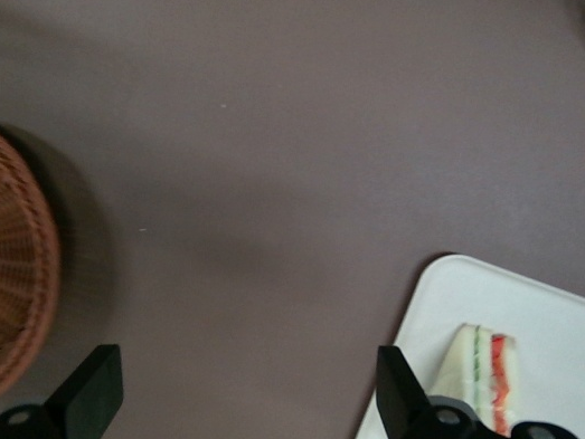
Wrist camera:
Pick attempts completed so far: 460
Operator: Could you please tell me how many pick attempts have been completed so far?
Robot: So far, 460 pick attempts have been completed.
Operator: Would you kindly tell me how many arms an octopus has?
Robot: An octopus has eight arms.
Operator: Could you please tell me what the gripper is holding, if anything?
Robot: Nothing, it seems
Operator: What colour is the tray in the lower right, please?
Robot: The tray is white.
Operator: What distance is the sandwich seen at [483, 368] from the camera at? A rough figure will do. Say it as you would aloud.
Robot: sixteen inches
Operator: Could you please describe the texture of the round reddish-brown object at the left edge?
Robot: Woven, like wicker
